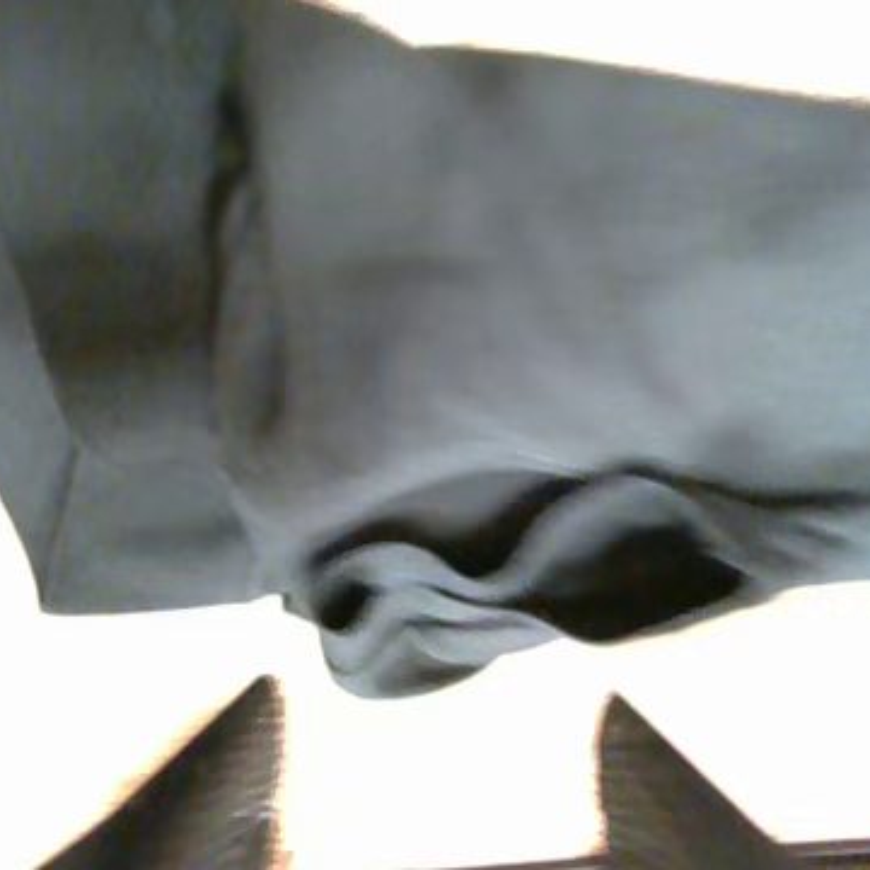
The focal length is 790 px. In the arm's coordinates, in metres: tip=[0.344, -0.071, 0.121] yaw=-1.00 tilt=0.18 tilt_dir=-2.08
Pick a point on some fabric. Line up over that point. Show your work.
Fabric: pixel (501, 351)
Spot straight below the gripper: (399, 289)
Offset right in the image ~ 0.026 m
Offset up in the image ~ -0.015 m
Image right, in the arm's axes = (cos(yaw), sin(yaw)) = (cos(-1.00), sin(-1.00)) = (0.540, -0.841)
Image up, in the arm's axes = (-sin(yaw), cos(yaw)) = (0.841, 0.540)
Move = offset right * image right + offset up * image up = 0.026 * (0.540, -0.841) + (-0.015) * (0.841, 0.540) = (0.001, -0.030) m
Goal = tip + move = (0.344, -0.071) + (0.001, -0.030) = (0.345, -0.101) m
Length of the move = sqrt(0.001**2 + (-0.030)**2) = 0.030 m
Lined up before moving (within 0.02 m)? 0.030 >= 0.02, so no
